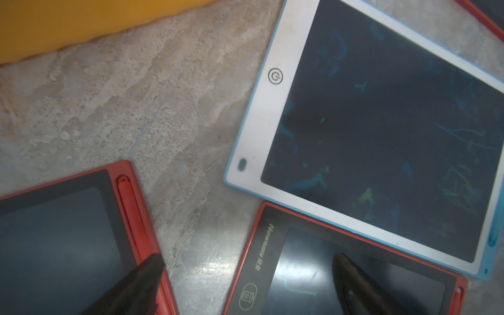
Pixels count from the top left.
Operator: How would you describe where the tablet @ (368, 143) is, relative to the fingers, on all three gripper axes? Answer in a sentence.
Robot: Expressed in the hand's own frame, the displacement to the tablet @ (368, 143) is 10.5 centimeters right, 3.0 centimeters up and 8.2 centimeters forward.
